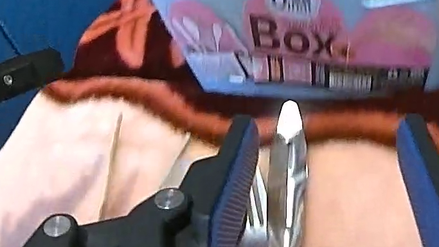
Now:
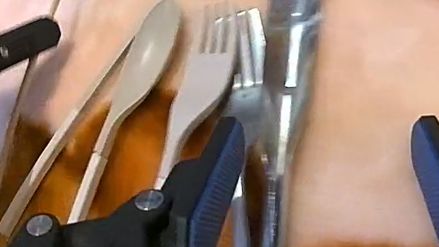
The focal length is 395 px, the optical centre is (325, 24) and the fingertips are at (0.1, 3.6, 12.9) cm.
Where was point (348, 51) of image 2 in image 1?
[329, 198]
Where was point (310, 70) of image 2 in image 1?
[302, 213]
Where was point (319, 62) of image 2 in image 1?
[308, 208]
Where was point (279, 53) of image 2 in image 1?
[279, 200]
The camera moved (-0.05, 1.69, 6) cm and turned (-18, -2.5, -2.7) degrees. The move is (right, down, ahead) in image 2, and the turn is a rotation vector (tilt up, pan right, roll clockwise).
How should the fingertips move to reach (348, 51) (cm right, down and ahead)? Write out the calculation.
In image 1: (329, 198)
Lens distortion: too large to triangulate
Estimated depth ≈ 15.3 cm
Right of the camera = (x - centre x) * depth / focal length = (348 - 325) * 15.3 / 395 = 0.9 cm
Down from the camera = (y - centre y) * depth / focal length = (51 - 24) * 15.3 / 395 = 1.0 cm
From the fingertips = (right, down, depth) - fingertips = (0.9, 1.0, 15.3) - (0.1, 3.6, 12.9) = (0.8, -2.6, 2.4) cm
Is that point where the fingertips would close? no
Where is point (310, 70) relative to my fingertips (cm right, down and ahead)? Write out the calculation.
In image 1: (302, 213)
Lens distortion: too large to triangulate
Estimated depth ≈ 15.0 cm
Right of the camera = (x - centre x) * depth / focal length = (310 - 325) * 15.0 / 395 = -0.6 cm
Down from the camera = (y - centre y) * depth / focal length = (70 - 24) * 15.0 / 395 = 1.7 cm
From the fingertips = (right, down, depth) - fingertips = (-0.6, 1.7, 15.0) - (0.1, 3.6, 12.9) = (-0.7, -1.9, 2.1) cm
Is that point where the fingertips would close? no
